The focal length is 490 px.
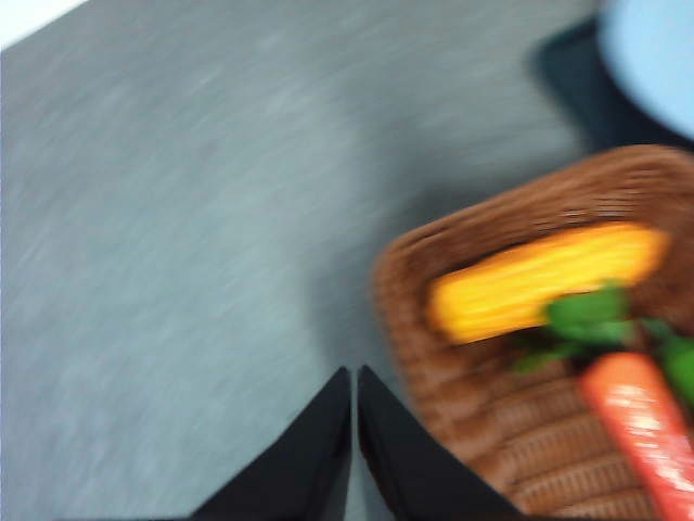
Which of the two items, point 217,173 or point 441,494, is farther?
point 217,173

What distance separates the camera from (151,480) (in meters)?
0.363

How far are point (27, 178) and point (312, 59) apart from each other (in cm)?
31.7

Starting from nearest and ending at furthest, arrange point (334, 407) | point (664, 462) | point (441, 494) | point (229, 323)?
point (441, 494), point (334, 407), point (664, 462), point (229, 323)

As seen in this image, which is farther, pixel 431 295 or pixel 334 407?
pixel 431 295

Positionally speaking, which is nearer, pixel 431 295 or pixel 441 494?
pixel 441 494

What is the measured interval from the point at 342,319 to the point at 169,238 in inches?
7.05

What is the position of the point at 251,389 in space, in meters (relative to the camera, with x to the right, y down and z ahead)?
(-0.081, 0.096, 0.367)

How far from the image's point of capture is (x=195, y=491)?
35.1cm

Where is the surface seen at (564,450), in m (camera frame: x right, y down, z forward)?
(0.118, 0.111, 0.288)

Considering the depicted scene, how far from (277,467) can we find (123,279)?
1.316 ft

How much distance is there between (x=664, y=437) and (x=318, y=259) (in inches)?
9.80

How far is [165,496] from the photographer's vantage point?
0.356 m

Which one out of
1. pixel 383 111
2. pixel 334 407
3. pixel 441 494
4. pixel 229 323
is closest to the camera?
pixel 441 494

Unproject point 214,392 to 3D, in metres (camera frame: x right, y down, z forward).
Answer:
(-0.111, 0.100, 0.373)

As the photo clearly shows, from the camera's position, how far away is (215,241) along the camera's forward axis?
1.376ft

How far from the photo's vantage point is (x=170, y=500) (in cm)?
35.4

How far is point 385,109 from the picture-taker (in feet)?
1.371

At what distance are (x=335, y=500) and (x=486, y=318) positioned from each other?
208mm

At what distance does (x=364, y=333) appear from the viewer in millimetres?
357

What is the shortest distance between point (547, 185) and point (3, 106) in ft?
1.948

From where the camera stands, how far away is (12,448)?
40.2 centimetres

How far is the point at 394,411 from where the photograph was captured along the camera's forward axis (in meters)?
0.100
